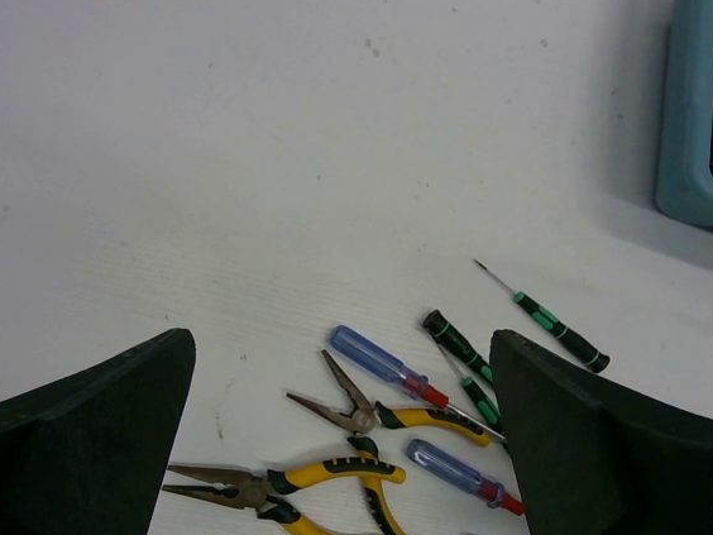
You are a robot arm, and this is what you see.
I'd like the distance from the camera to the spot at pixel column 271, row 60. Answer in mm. 409 millimetres
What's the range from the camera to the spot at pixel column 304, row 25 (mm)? 424 millimetres
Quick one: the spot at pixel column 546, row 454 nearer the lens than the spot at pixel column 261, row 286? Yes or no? Yes
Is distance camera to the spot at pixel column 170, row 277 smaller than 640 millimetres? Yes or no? Yes
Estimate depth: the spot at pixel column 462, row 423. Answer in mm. 372 millimetres
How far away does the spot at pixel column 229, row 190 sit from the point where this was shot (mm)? 377 millimetres
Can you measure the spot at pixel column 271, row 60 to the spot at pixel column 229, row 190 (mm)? 119 millimetres
